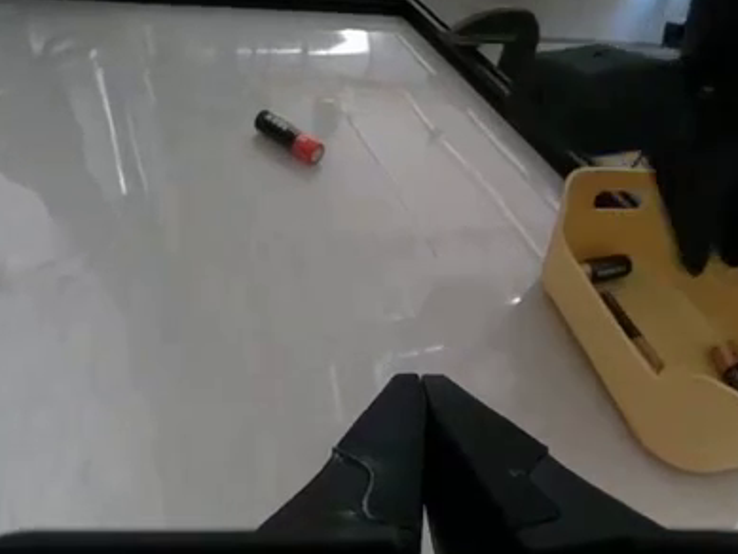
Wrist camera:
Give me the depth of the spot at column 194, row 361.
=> 25.6cm
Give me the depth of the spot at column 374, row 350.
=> 28.1cm
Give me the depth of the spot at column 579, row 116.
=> 21.2cm
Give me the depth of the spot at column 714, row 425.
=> 23.6cm
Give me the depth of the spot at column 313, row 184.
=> 36.7cm
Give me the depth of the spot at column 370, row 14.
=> 59.9cm
